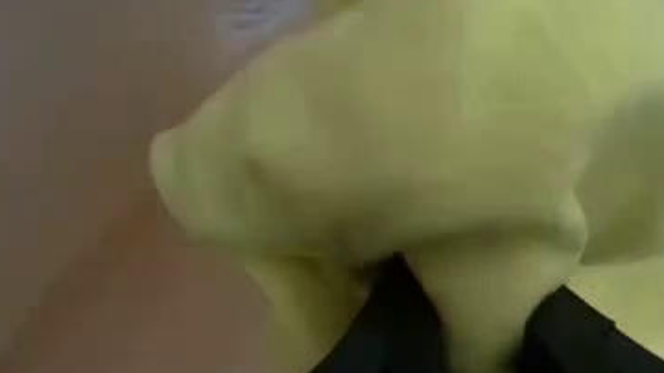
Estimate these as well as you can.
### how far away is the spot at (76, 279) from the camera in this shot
The spot at (76, 279) sits about 22.4 cm away.

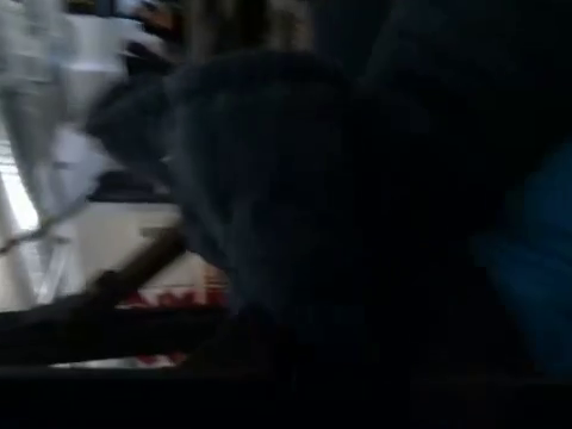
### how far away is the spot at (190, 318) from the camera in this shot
The spot at (190, 318) sits about 30.7 cm away.

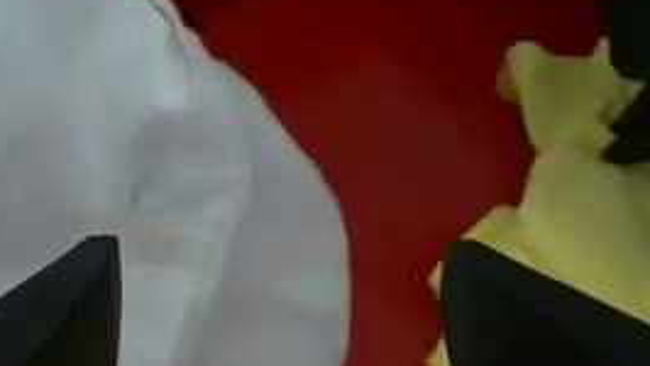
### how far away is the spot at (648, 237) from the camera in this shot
The spot at (648, 237) sits about 33.3 cm away.

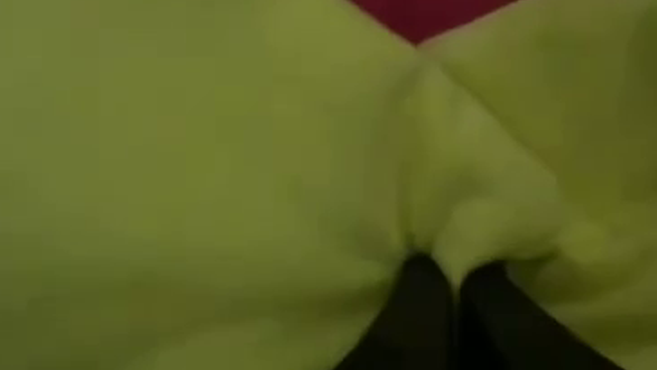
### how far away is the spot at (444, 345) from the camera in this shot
The spot at (444, 345) sits about 7.1 cm away.

